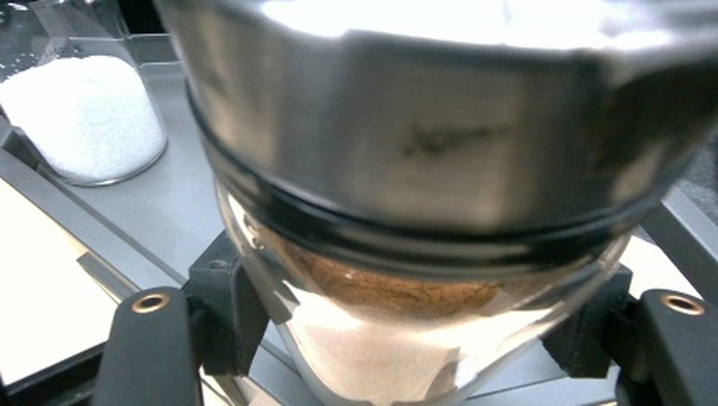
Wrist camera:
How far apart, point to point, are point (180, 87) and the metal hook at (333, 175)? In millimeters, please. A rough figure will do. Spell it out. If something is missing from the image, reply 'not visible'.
not visible

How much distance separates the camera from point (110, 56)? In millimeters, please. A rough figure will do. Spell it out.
one hundred seventy-two millimetres

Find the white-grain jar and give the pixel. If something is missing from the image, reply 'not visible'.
(80, 109)

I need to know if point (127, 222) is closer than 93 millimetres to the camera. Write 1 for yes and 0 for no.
0

